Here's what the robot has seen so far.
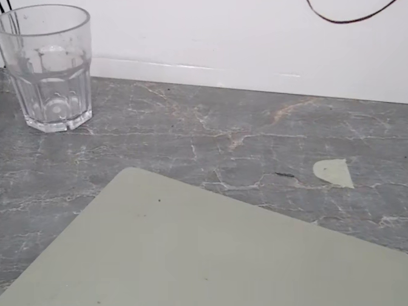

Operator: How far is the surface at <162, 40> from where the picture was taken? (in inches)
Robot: 20 inches
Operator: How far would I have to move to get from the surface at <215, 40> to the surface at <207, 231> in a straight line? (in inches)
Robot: 11 inches
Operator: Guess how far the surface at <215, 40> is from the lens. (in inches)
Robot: 19 inches
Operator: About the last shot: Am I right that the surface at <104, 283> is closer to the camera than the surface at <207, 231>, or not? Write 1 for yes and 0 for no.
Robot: 1
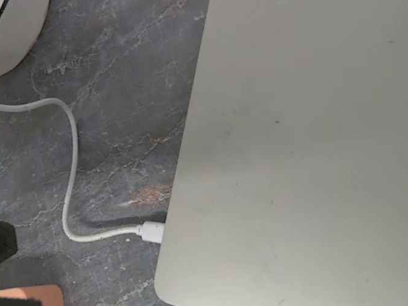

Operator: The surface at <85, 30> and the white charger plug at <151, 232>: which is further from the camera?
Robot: the surface at <85, 30>
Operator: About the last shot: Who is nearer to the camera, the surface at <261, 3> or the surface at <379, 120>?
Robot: the surface at <379, 120>
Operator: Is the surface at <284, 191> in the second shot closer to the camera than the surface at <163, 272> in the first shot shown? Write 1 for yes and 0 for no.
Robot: 1
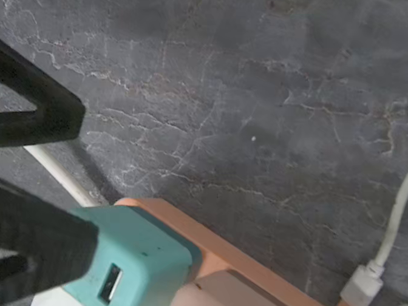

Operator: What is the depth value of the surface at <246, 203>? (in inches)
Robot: 8 inches
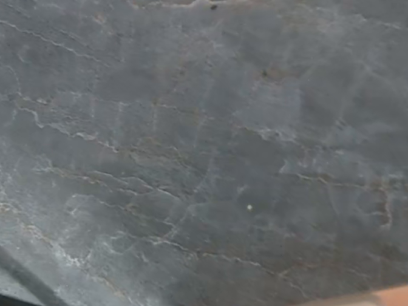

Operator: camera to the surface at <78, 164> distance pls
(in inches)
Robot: 9 inches
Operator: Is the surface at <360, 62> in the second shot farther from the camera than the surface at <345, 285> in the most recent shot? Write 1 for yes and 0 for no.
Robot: 1
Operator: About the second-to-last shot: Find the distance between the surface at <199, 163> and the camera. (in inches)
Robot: 8 inches
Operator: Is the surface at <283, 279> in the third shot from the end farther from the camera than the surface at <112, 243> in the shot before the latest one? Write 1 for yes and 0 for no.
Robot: 1
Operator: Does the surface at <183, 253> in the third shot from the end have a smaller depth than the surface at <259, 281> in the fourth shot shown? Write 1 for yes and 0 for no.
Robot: 0
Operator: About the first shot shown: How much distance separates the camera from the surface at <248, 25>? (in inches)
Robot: 19 inches
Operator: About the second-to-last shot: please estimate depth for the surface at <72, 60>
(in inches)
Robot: 10 inches
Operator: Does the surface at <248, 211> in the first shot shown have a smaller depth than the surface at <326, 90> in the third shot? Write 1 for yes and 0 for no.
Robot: 0
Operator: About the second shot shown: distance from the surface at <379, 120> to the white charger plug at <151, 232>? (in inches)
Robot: 5 inches
